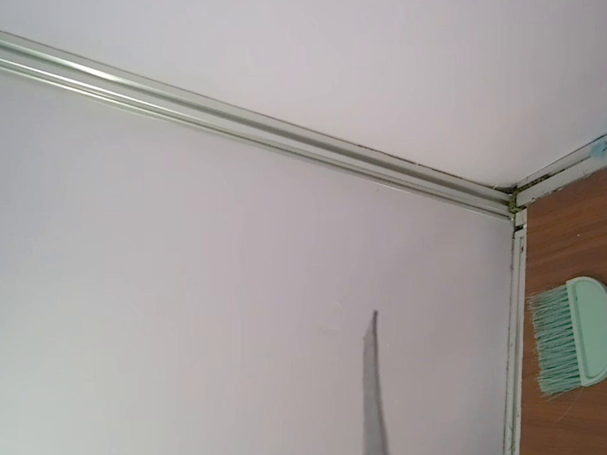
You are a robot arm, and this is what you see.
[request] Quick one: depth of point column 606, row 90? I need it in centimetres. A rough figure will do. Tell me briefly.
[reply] From the lens, point column 606, row 90 is about 45 centimetres away.
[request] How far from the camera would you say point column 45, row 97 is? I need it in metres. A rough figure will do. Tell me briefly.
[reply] The distance from the camera to point column 45, row 97 is 0.52 metres.
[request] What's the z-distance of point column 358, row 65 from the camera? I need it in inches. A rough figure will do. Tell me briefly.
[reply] Point column 358, row 65 lies at roughly 19 inches from the camera.
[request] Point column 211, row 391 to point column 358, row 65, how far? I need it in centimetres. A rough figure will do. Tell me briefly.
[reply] Going straight from point column 211, row 391 to point column 358, row 65 covers 37 centimetres.
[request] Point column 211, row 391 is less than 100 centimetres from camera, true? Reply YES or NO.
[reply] YES.
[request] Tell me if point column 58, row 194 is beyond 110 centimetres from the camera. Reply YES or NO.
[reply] NO.
